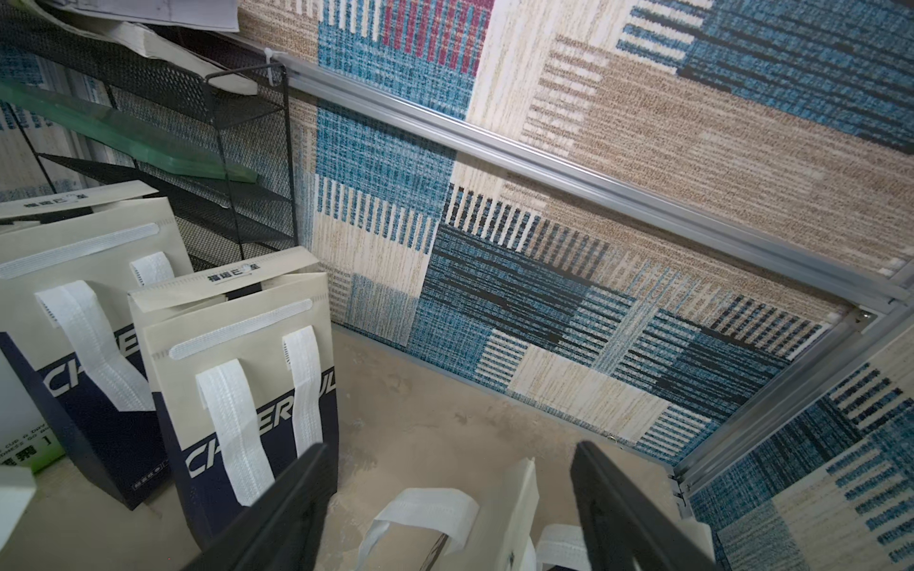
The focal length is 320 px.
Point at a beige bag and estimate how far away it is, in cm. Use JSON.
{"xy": [74, 262], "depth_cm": 24.1}
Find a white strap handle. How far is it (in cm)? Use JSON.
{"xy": [442, 510], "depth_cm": 20.9}
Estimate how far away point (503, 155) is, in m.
0.406
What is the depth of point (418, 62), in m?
0.405
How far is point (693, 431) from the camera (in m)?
0.566
